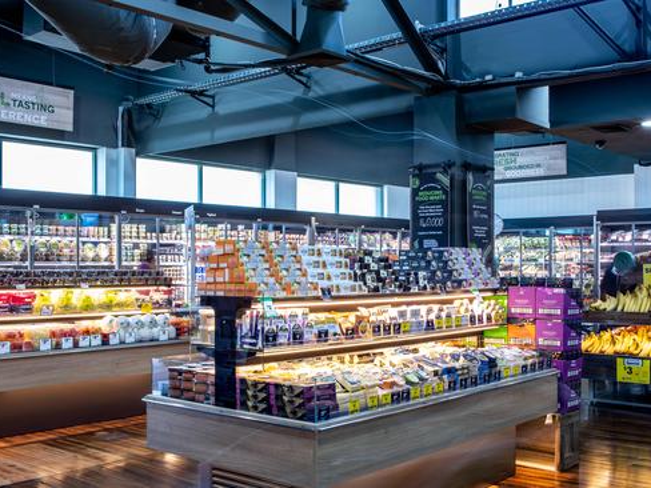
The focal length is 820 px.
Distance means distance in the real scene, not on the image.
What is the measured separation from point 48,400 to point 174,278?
17.7 feet

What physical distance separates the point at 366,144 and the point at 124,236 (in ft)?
23.0

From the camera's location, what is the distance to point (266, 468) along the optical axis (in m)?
4.05

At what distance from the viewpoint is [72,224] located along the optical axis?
1121cm

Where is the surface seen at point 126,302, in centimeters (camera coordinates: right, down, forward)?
(-200, 58, 829)

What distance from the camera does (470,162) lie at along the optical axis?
9062mm

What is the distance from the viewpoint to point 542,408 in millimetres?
5584

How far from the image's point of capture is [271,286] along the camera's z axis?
183 inches

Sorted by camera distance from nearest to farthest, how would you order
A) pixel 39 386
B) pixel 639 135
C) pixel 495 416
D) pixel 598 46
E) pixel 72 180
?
pixel 495 416, pixel 39 386, pixel 598 46, pixel 639 135, pixel 72 180

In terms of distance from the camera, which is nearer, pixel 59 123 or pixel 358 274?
pixel 358 274

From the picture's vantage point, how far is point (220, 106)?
12.0 metres

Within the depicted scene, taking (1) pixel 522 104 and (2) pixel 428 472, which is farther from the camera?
(1) pixel 522 104

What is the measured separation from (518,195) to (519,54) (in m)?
9.35

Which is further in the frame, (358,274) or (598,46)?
(598,46)

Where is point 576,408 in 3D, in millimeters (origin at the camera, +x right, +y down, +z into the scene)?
(1835, 1203, 5886)

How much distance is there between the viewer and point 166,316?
812 cm

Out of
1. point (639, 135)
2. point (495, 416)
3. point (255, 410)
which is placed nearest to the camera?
point (255, 410)

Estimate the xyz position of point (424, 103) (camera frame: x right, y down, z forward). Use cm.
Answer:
(111, -158, 910)

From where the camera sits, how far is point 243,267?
15.3 ft

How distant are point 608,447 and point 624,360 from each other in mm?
1503

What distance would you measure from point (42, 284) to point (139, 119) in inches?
251

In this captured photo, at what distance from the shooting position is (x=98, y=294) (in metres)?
8.15

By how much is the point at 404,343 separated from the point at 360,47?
3.98m
